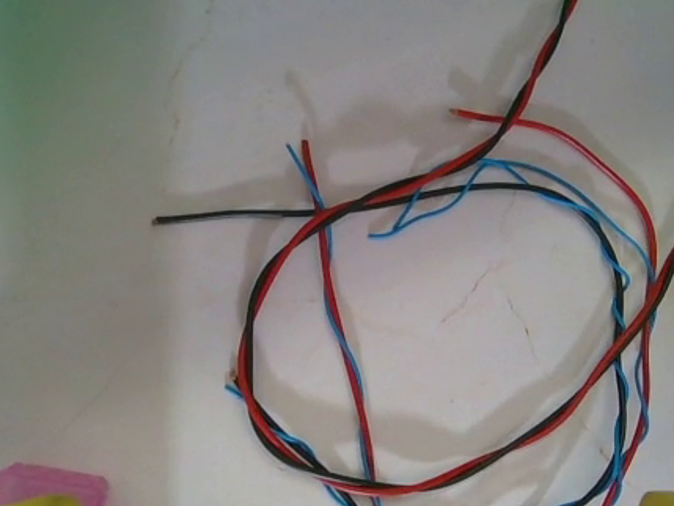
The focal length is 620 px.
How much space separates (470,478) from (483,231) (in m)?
0.12

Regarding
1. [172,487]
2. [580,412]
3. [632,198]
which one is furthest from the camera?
[632,198]

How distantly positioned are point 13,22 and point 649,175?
1.014 feet

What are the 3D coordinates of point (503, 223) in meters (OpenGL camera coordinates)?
(0.081, 0.014, -0.301)

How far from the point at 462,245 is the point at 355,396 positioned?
0.09 meters

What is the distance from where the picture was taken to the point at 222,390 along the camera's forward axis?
261 mm

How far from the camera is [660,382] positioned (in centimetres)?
30.9

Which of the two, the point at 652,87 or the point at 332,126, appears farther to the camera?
the point at 652,87

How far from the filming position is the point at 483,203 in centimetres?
30.0

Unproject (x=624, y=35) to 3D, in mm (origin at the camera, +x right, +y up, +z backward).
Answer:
(153, 115, -331)

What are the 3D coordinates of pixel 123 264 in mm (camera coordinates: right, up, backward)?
(-89, -5, -259)

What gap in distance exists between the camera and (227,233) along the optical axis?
271 mm

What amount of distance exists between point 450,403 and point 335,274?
8.0 centimetres

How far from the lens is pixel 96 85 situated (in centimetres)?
26.7

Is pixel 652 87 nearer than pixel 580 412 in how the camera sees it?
No

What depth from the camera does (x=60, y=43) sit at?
0.27m

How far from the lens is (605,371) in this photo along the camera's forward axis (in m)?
0.30

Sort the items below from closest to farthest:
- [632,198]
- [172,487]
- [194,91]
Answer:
[172,487], [194,91], [632,198]

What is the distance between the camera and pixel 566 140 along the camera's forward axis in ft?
1.03

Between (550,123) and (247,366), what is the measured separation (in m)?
0.19

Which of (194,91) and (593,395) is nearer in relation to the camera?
(194,91)

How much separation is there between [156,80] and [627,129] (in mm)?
236

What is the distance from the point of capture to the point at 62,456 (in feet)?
0.80
